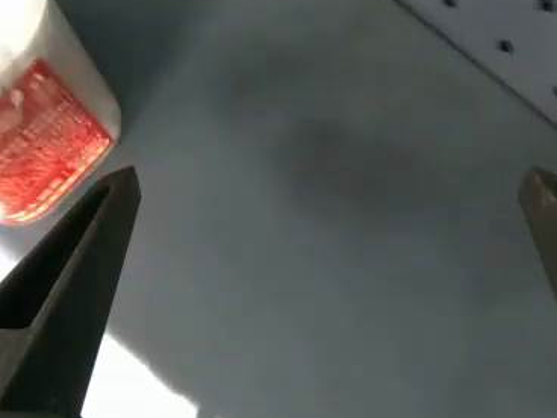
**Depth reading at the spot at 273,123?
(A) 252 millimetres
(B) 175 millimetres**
B

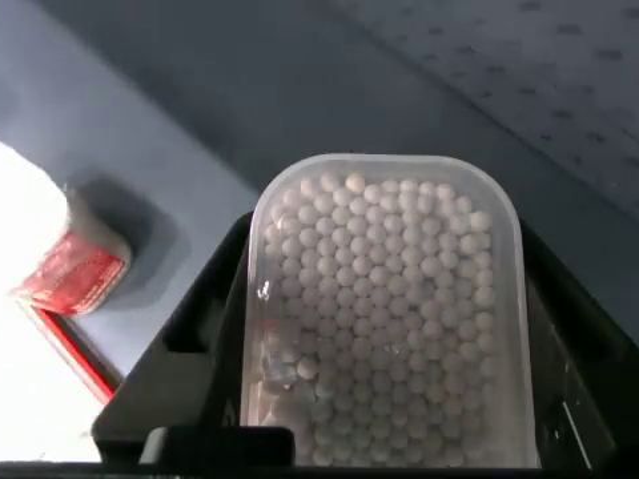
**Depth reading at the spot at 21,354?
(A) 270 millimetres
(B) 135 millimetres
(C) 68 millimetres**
A

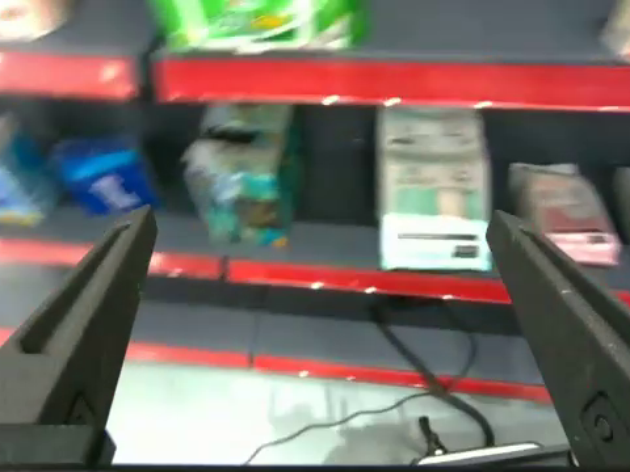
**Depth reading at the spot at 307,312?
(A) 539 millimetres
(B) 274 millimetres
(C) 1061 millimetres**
C

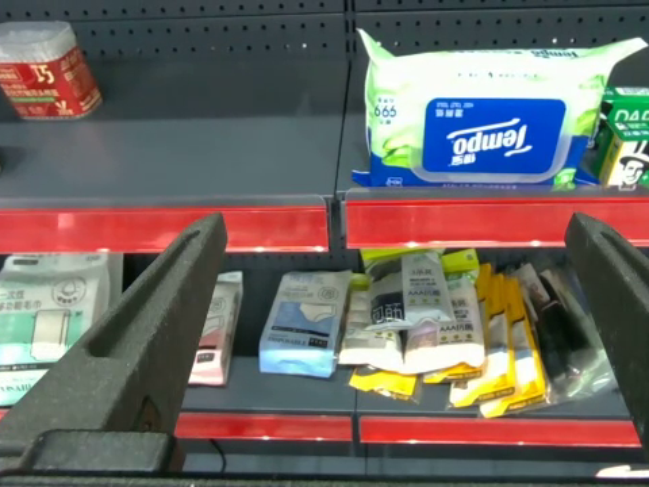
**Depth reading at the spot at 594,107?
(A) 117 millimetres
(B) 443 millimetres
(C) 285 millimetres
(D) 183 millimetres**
C

